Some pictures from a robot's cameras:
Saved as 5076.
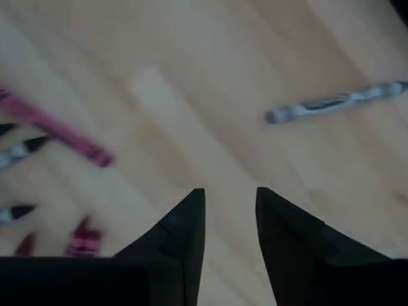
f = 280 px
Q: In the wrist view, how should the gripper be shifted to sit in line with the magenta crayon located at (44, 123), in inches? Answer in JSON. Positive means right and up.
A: {"right_in": -4.1, "up_in": 0.5}
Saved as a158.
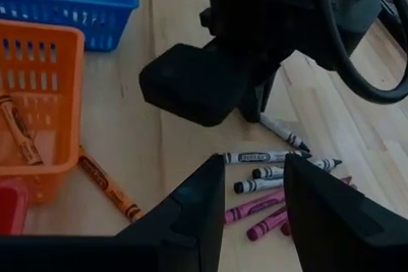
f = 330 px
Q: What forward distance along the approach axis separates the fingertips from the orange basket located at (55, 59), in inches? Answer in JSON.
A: {"answer_in": 5.3}
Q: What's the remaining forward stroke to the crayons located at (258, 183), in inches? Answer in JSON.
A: {"answer_in": 4.8}
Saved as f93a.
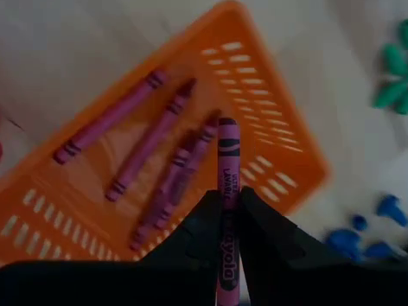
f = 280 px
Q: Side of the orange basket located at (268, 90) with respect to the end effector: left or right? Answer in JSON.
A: {"answer": "right"}
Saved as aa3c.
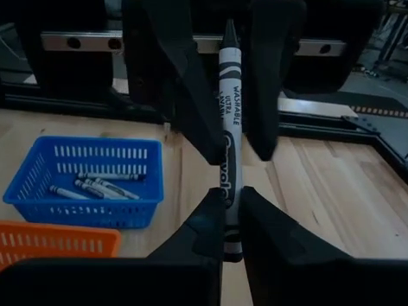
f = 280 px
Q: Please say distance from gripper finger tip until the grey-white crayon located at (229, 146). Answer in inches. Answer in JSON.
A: {"answer_in": 0.8}
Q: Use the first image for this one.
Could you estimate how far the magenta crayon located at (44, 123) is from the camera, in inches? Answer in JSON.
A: {"answer_in": 6.5}
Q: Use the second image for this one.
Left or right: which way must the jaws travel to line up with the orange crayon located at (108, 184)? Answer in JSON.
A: {"answer": "left"}
